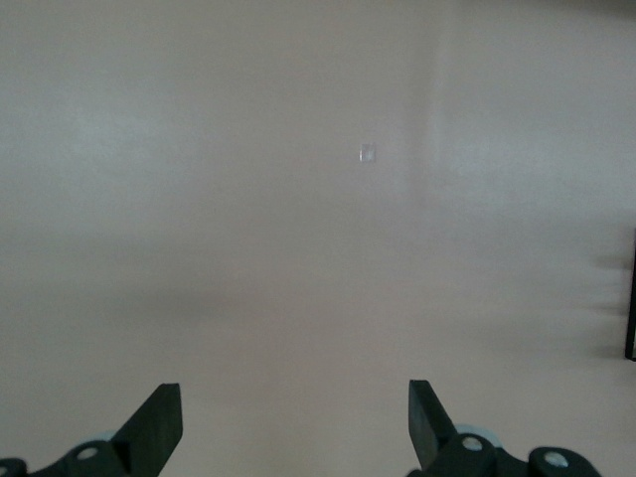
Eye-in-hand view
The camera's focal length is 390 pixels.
the surface at (251, 22) depth value:
0.57 metres
the surface at (165, 417) depth from viewpoint:
0.14 metres
d(the surface at (45, 457), the surface at (165, 417)):
0.70 metres
est. distance the surface at (193, 400) to the surface at (424, 251):
0.45 metres
range to the surface at (45, 457):
0.63 metres
